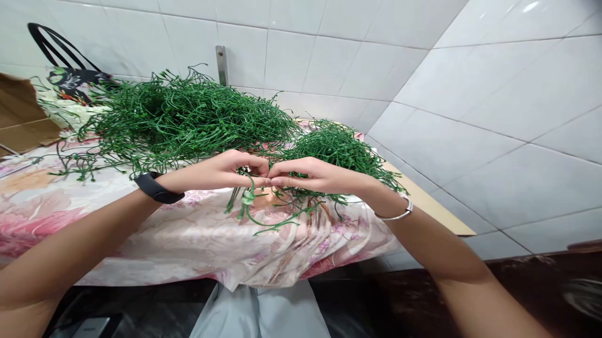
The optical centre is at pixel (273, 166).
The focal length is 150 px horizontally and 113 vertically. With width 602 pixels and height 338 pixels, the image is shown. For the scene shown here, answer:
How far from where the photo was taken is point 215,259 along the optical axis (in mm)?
245

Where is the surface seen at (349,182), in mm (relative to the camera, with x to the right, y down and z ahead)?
(86, 24, 168)

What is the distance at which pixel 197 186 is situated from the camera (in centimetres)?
16.2

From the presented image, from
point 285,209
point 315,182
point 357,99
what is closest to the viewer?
point 315,182

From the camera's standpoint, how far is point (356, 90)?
596 mm

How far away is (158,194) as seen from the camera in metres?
0.15

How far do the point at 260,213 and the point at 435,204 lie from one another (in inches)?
13.33

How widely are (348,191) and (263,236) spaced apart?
0.446 ft

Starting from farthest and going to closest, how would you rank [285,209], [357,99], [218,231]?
1. [357,99]
2. [285,209]
3. [218,231]

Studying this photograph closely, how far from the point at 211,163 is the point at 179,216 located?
0.13m

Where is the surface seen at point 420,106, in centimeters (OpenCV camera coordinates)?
(51.2, -27.7, 51.7)

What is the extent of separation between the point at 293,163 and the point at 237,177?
7.1 cm

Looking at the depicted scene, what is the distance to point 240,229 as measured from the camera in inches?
7.92

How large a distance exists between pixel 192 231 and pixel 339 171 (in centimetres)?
21.2

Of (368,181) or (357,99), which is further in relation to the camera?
(357,99)

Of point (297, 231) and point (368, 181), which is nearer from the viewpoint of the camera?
point (368, 181)

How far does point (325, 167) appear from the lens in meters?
0.17

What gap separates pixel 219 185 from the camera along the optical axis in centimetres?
16.2

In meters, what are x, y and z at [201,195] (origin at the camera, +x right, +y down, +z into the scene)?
(-0.119, 0.064, 0.246)

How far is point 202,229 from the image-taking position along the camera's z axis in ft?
0.65

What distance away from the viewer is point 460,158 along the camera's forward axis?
40.5cm

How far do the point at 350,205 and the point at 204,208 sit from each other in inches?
9.22
